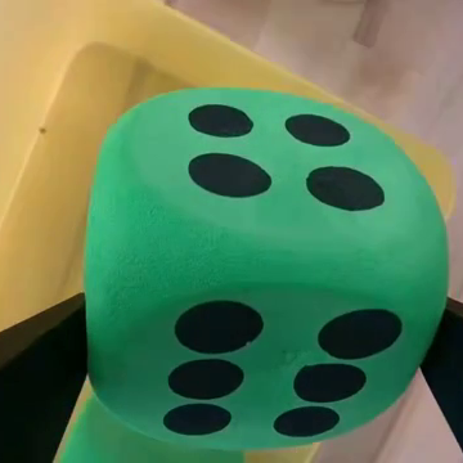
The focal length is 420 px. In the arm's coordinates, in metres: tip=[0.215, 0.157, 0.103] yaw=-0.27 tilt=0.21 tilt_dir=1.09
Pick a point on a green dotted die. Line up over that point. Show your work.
Green dotted die: pixel (263, 257)
Where the gripper would land: (251, 308)
Offset right in the picture ≈ -0.002 m
Offset up in the picture ≈ 0.020 m
Picture right, in the arm's axes = (cos(yaw), sin(yaw)) = (cos(-0.27), sin(-0.27)) = (0.964, -0.267)
Picture up, in the arm's axes = (-sin(yaw), cos(yaw)) = (0.267, 0.964)
Move = offset right × picture right + offset up × picture up = -0.002 × (0.964, -0.267) + 0.020 × (0.267, 0.964) = (0.003, 0.020) m
Goal = tip + move = (0.215, 0.157) + (0.003, 0.020) = (0.218, 0.177) m
Length of the move = √(0.003² + 0.020²) = 0.02022 m
Lined up before moving (within 0.02 m)? 0.02022 ≥ 0.02, so no
